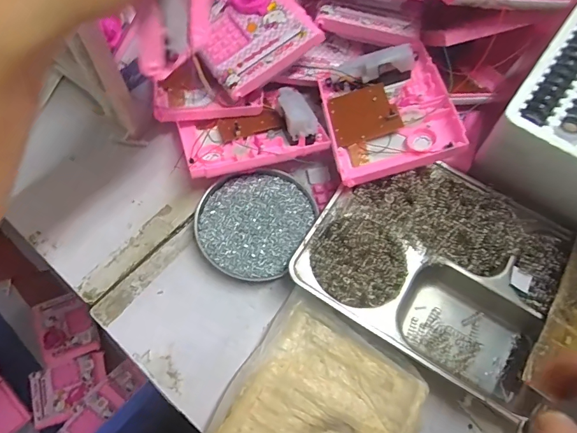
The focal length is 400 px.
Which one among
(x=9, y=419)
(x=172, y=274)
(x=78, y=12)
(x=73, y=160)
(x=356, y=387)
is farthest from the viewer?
(x=9, y=419)

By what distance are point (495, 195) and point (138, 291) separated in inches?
16.01

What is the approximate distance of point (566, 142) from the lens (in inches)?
14.40

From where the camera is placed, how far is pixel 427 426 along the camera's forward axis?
15.47 inches

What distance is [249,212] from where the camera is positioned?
0.450m

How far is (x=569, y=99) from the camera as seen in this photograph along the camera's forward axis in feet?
1.244

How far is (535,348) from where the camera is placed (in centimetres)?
39.4

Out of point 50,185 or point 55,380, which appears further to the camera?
point 55,380

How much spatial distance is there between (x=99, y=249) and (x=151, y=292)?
0.250 feet

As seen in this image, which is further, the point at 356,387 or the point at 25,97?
the point at 356,387

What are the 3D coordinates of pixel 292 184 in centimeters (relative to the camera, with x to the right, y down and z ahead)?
(0.4, -3.8, 48.1)

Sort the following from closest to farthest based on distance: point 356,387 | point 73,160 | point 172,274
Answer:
point 356,387, point 172,274, point 73,160

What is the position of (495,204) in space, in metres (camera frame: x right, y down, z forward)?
(0.230, -0.013, 0.448)

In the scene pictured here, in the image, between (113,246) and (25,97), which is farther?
(113,246)

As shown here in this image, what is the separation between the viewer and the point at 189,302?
1.427 feet

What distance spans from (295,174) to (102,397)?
734mm

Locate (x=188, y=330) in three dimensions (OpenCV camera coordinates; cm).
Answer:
(-10.4, 11.9, 42.2)

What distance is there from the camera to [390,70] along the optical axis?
1.533ft

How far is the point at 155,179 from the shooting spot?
49.2 centimetres

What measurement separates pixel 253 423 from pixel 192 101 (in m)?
0.376

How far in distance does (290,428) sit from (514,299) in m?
0.259

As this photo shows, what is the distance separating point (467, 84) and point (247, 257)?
0.375 meters

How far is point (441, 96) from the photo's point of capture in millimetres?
444
